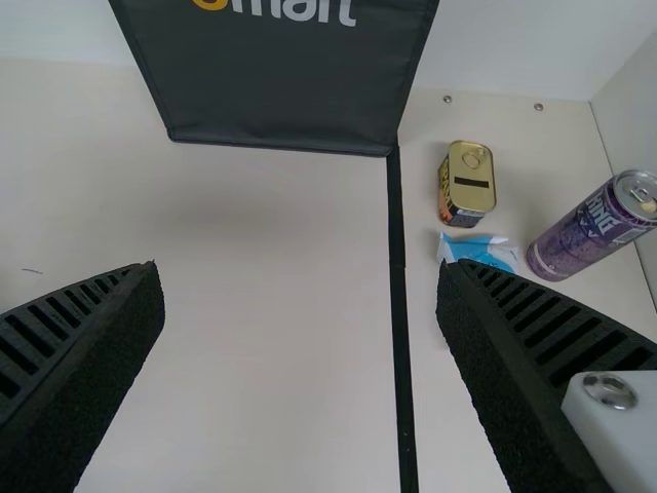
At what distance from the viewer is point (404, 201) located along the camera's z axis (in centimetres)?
51.1

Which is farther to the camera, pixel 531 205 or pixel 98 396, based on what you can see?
pixel 531 205

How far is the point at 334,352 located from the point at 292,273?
100 millimetres

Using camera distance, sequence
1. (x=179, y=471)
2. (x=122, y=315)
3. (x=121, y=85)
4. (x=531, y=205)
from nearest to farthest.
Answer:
1. (x=122, y=315)
2. (x=179, y=471)
3. (x=531, y=205)
4. (x=121, y=85)

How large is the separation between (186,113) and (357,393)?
379 mm

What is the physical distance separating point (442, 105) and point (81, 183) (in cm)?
49.7

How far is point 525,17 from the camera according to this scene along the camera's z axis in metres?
0.502

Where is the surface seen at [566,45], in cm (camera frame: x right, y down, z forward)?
(31.7, -26.8, 53.3)

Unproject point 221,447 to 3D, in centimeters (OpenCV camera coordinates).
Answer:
(-10.2, 19.0, 37.9)

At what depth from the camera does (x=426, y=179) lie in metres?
0.528

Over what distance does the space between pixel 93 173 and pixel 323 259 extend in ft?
1.005

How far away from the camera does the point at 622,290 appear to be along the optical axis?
1.581 ft

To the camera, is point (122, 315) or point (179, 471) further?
point (179, 471)

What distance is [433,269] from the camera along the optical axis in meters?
0.474

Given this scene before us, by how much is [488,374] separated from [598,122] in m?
0.662

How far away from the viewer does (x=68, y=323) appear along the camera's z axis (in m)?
0.084

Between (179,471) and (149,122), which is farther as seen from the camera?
(149,122)

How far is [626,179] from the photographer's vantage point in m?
0.358

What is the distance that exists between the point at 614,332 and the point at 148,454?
412 mm

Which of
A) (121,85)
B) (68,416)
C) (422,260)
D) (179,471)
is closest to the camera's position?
(68,416)

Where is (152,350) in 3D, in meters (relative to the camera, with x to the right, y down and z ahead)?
(-0.181, 0.107, 0.411)

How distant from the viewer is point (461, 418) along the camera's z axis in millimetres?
406

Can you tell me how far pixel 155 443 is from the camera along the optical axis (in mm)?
377
